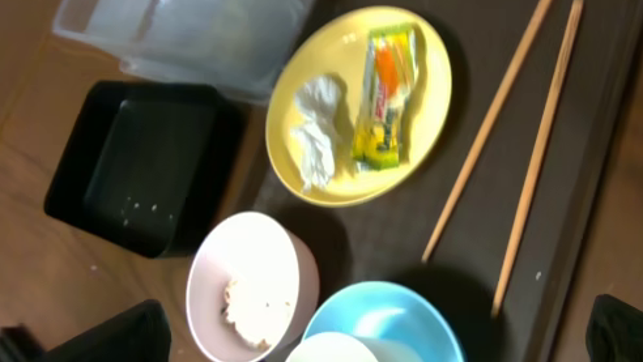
Operator: Where is the light blue bowl at pixel (375, 310) left-right relative to the gripper fingers, and how far? I need it in metres.
Robot: 0.003 right
Operator: How much space is there between your fingertips and the white bowl at pixel (252, 252)? I need it in metres. Just the number.
Robot: 0.303
Operator: How far away along the pointing direction is the light blue bowl at pixel (375, 310) from the gripper fingertips? I need it in metres. Just the number.
Robot: 0.165
